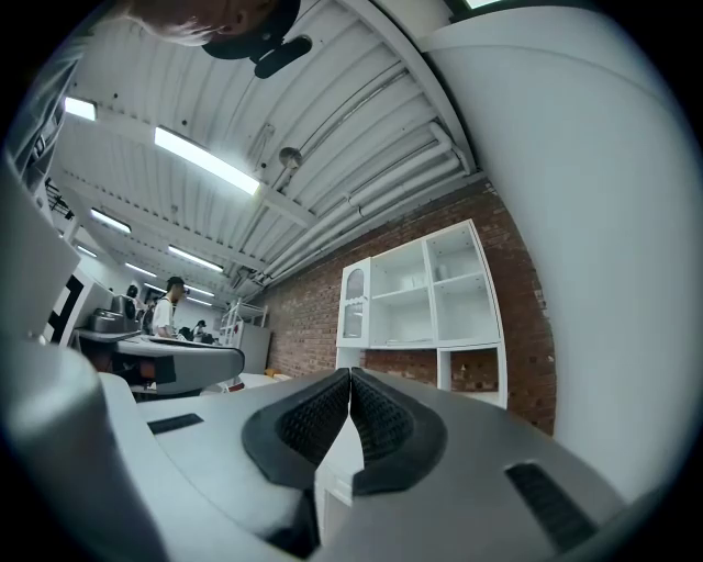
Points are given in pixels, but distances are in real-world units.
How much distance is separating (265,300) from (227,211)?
2236 millimetres

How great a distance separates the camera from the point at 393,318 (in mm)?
1192

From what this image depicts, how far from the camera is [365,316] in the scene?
105.4cm

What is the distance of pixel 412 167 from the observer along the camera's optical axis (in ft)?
3.454

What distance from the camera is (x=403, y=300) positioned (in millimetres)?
1065

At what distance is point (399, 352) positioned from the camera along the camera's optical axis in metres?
1.143

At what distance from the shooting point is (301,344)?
6.733ft

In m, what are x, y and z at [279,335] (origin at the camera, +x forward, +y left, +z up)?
(2.579, 1.207, -0.835)

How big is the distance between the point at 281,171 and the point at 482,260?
197.3 cm

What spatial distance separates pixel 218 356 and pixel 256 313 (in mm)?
3972

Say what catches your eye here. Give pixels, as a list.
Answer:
- person (168, 311)

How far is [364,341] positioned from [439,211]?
4.067 feet

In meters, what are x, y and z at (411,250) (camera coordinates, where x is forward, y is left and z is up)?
(1.059, -0.397, 0.232)

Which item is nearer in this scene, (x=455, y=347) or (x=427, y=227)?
(x=455, y=347)

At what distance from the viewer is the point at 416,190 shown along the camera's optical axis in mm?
1285

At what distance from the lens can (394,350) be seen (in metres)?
1.172

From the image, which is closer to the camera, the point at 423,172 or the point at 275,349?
the point at 423,172

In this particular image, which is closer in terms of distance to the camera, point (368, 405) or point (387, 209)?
point (368, 405)
